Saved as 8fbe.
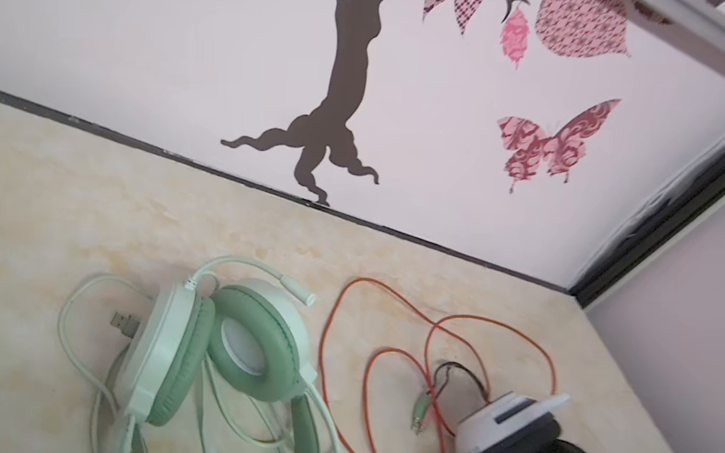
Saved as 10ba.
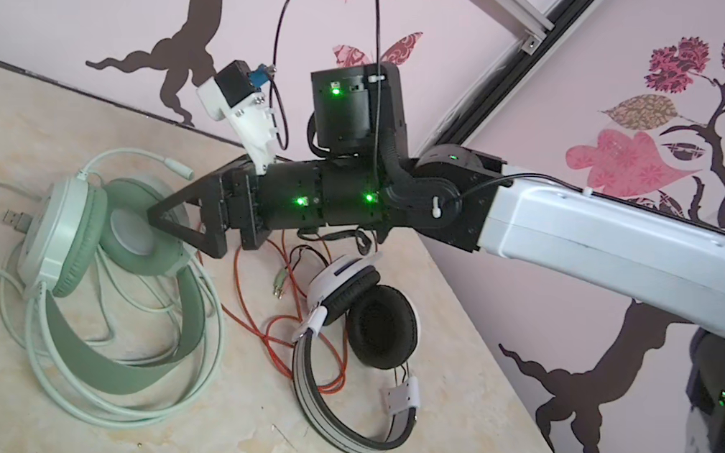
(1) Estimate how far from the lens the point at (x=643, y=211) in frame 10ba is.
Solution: 0.386 m.
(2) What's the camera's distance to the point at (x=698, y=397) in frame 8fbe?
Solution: 0.842 m.
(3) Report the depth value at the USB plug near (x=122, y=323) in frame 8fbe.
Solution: 0.402 m.
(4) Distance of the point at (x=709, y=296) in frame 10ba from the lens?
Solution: 0.367 m.
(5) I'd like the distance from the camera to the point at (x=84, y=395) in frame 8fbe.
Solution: 0.355 m.
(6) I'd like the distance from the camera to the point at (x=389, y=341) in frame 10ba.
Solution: 0.624 m.
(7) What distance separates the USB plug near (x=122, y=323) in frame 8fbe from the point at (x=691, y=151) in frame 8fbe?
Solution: 0.891 m.
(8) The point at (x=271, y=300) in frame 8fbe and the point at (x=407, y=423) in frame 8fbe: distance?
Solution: 0.230 m.
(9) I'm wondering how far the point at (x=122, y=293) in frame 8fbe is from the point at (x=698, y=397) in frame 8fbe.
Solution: 0.849 m.
